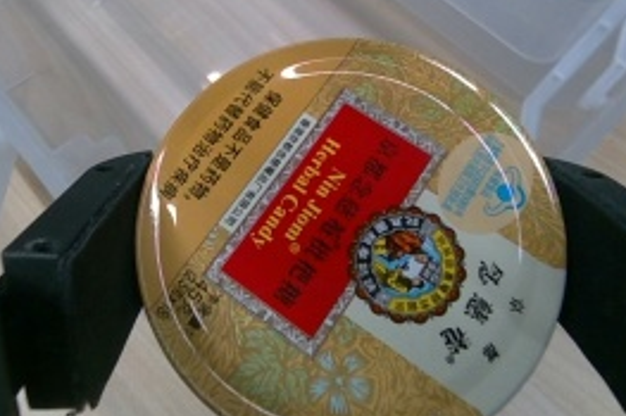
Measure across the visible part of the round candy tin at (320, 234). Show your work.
Actual size ≈ 6.0 cm
Edge pixels: (139, 234), (562, 234)
Size in the image = 562 - 139 = 423 px
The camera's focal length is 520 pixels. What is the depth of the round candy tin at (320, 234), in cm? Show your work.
Depth = focal length · actual size / size in the image = 520 · 6.0 / 423 = 7.4 cm
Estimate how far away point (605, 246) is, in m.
0.07
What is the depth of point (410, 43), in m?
0.29
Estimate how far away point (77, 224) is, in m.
0.07
